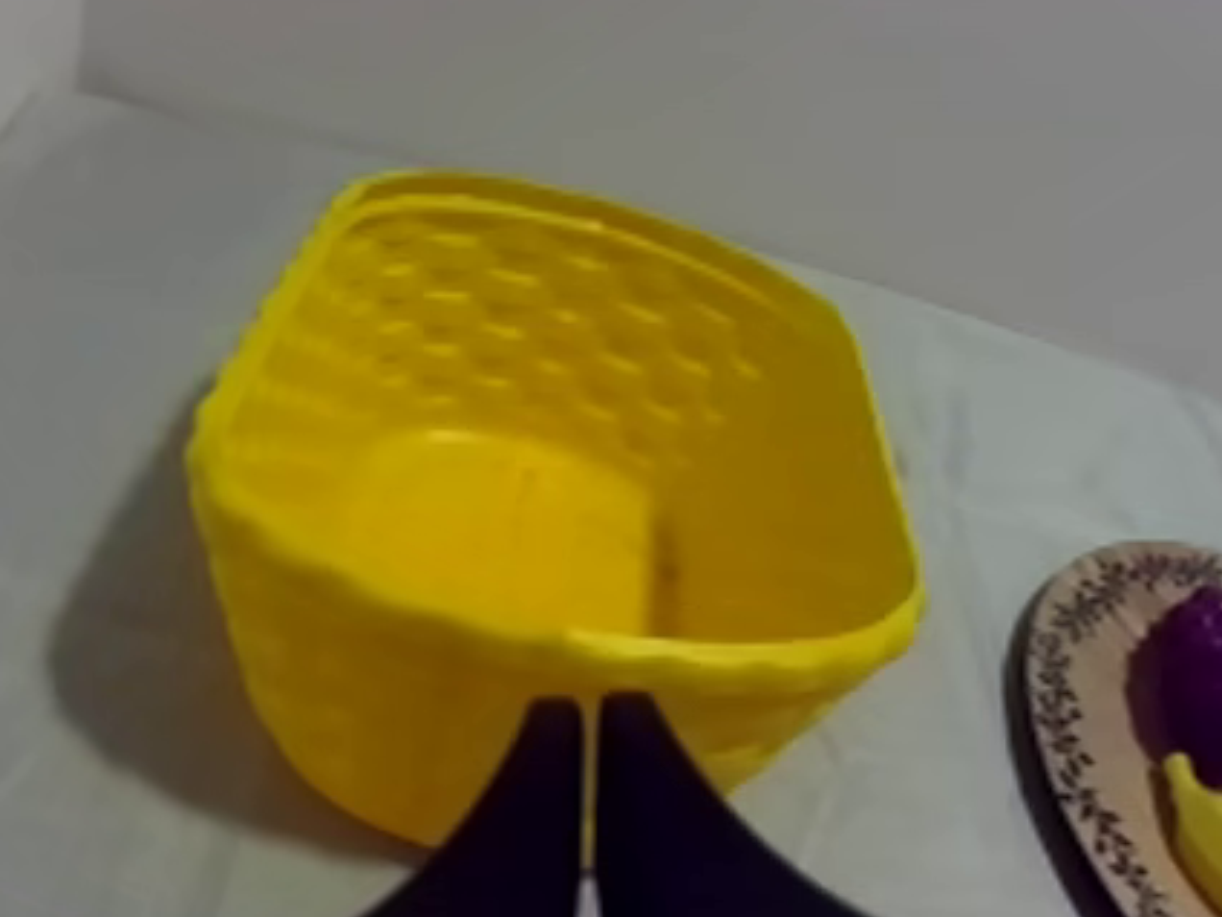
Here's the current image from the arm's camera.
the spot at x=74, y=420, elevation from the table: 0.00 metres
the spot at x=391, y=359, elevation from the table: 0.04 metres
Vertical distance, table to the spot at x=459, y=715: 0.08 metres
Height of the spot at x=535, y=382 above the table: 0.03 metres
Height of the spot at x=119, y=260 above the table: 0.00 metres
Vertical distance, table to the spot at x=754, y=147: 0.06 metres
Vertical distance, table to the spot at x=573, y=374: 0.04 metres
